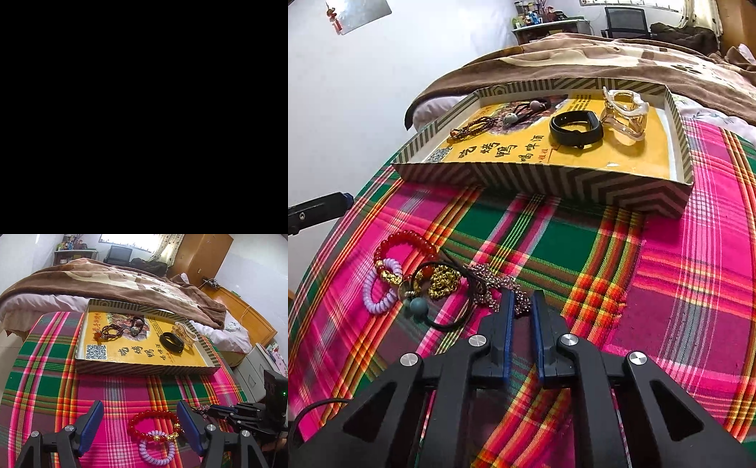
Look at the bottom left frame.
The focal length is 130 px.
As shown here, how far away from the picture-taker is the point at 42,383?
0.484ft

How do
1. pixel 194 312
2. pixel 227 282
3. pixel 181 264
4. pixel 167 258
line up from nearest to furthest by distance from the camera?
1. pixel 194 312
2. pixel 227 282
3. pixel 181 264
4. pixel 167 258

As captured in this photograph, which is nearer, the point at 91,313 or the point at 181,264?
the point at 91,313

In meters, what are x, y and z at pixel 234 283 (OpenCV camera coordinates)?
(1.359, -1.080, 1.402)

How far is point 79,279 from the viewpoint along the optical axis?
24.10 inches

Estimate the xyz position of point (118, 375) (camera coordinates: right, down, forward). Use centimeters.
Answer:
(-4.3, 4.0, 21.0)

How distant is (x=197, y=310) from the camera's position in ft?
3.206

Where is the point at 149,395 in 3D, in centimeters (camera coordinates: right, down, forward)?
(0.8, 7.3, 20.1)

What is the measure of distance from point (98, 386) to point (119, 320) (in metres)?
0.204

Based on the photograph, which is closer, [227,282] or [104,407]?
[104,407]

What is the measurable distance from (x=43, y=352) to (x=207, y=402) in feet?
1.123

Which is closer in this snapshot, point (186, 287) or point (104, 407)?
point (104, 407)

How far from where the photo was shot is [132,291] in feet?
2.302

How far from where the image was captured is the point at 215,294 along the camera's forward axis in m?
1.668

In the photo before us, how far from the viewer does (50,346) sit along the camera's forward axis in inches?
7.95

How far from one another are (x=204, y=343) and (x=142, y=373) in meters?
0.233

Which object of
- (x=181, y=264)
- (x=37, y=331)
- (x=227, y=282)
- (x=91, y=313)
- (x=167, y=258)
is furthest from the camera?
(x=167, y=258)

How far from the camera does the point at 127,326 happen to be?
320mm

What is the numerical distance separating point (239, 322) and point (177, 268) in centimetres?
147.1

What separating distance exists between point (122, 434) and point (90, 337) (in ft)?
0.634

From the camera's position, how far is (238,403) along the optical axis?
0.665 feet

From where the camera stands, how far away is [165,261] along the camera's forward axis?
7.037ft

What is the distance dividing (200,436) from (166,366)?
0.157 metres
